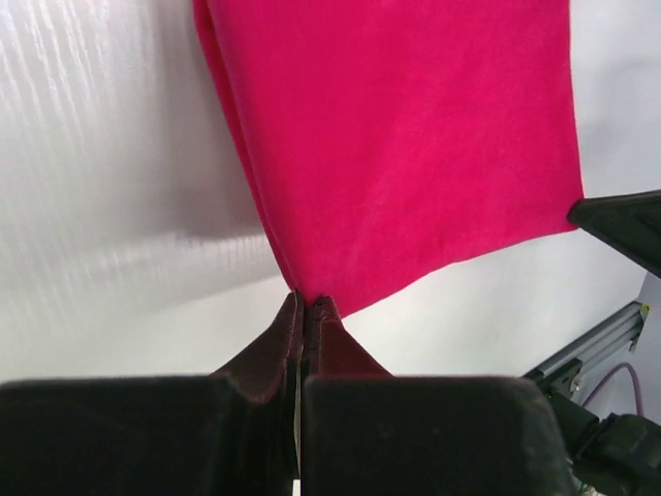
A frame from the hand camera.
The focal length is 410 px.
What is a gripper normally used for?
It is used to grasp and hold objects.
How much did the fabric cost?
I can't tell its price from the photo.
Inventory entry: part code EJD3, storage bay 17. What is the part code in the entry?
The part code is EJD3.
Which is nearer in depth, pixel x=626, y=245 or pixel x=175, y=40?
Looks like pixel x=175, y=40.
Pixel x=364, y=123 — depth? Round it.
Looks like 18cm.
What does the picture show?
A black gripper holds the corner of a bright pink piece of fabric over a white surface, with another black gripper tip at its right corner and a metal rail at the lower right.
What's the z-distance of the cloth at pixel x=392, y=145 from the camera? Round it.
It's roughly 19cm from the lens.
